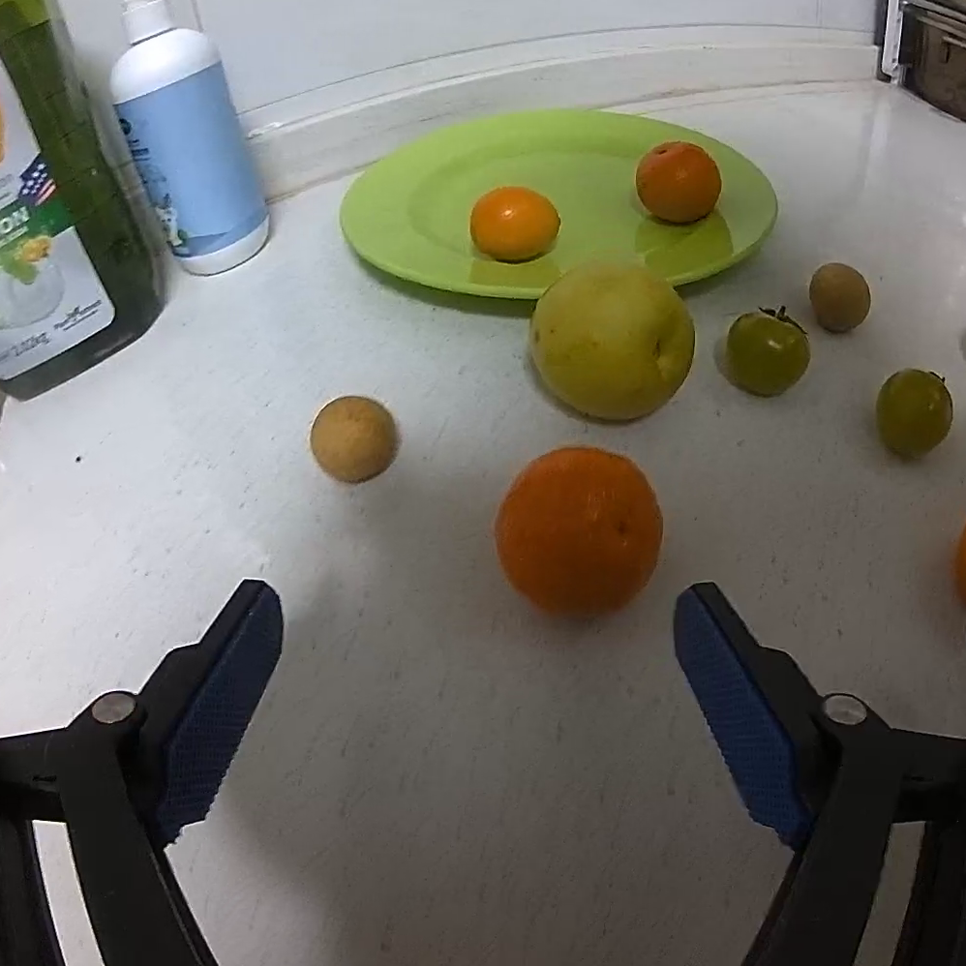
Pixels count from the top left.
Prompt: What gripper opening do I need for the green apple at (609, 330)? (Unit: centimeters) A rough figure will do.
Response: The green apple at (609, 330): about 5 cm.

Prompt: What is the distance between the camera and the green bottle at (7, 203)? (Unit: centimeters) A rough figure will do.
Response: Around 18 cm.

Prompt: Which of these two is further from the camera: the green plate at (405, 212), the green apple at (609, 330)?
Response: The green plate, it's more distant.

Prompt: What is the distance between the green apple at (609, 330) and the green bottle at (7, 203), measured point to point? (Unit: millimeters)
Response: They're about 251 mm apart.

